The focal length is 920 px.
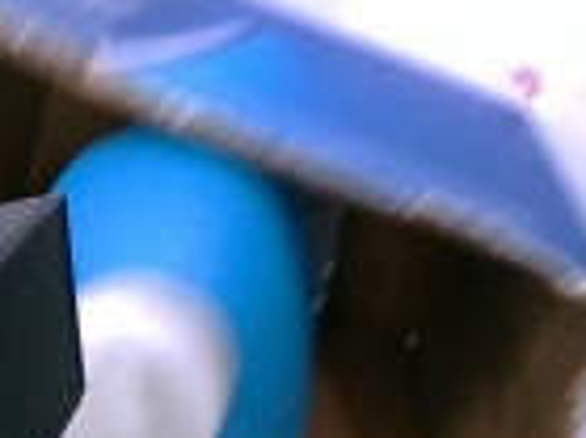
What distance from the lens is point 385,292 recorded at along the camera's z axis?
341 millimetres

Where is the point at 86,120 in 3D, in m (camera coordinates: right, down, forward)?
(-0.073, -0.035, 0.330)

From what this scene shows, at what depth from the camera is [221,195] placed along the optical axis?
0.691 feet

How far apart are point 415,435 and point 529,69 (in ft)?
0.430

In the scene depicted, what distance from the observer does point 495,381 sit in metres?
0.231

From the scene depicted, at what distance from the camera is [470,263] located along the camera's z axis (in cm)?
30.3

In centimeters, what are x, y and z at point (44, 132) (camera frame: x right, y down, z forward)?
(-8.8, -3.1, 33.2)

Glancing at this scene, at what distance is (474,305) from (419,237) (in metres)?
0.058

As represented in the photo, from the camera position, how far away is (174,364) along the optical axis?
0.182m

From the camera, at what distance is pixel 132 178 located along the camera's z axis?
0.211m

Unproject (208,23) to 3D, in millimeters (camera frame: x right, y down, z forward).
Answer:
(-21, -50, 236)

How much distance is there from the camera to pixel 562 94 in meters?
0.316

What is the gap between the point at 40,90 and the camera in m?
0.319

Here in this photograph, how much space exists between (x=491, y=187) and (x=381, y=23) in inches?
5.49

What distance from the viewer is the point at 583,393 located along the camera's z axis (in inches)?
6.83
